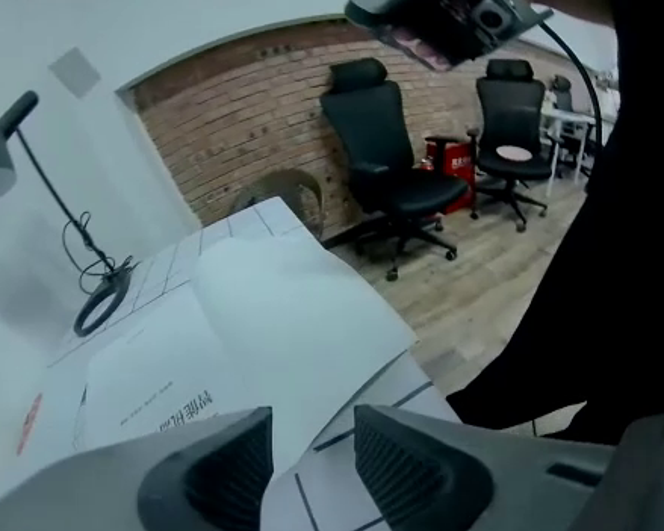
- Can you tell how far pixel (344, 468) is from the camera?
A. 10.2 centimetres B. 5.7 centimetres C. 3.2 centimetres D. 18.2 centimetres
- A
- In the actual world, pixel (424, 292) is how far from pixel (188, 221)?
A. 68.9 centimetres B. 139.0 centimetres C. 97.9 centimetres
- B
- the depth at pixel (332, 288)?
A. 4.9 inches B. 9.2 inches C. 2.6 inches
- B
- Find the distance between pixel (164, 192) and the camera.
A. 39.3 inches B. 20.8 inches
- A
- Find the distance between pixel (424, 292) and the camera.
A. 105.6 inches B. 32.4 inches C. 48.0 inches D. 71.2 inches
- C
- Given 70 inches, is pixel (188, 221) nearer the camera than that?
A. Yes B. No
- A
